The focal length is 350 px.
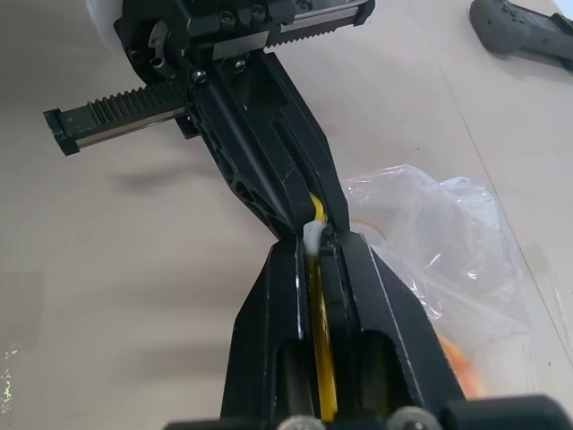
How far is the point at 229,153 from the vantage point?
0.358 ft

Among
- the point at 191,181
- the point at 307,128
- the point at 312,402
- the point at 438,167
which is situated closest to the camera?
the point at 312,402

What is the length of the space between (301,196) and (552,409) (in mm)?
72

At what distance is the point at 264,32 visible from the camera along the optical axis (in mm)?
113

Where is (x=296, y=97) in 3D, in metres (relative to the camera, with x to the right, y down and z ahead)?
(0.005, -0.040, 0.118)

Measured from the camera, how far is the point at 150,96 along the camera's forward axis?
0.401ft

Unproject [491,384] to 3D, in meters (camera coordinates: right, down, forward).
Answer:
(0.112, 0.090, 0.187)

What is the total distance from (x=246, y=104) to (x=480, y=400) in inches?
3.86

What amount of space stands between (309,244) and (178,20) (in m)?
0.072

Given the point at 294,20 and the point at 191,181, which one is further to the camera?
the point at 191,181

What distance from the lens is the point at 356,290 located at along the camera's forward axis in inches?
2.66

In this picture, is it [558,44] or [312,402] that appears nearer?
[312,402]

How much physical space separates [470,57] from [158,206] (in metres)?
0.353

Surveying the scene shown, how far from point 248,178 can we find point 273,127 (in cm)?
1.9

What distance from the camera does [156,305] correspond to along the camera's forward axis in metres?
0.149

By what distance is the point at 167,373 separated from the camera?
139 millimetres

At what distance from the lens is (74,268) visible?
0.472 ft

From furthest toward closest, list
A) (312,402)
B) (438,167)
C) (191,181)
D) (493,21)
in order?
(493,21), (438,167), (191,181), (312,402)

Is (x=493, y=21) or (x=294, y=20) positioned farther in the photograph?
(x=493, y=21)

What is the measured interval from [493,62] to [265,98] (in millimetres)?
369

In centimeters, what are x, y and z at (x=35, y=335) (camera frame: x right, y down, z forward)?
(-9.2, 4.4, 13.0)

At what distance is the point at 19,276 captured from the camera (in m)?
0.137

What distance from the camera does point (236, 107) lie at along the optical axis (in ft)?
0.364
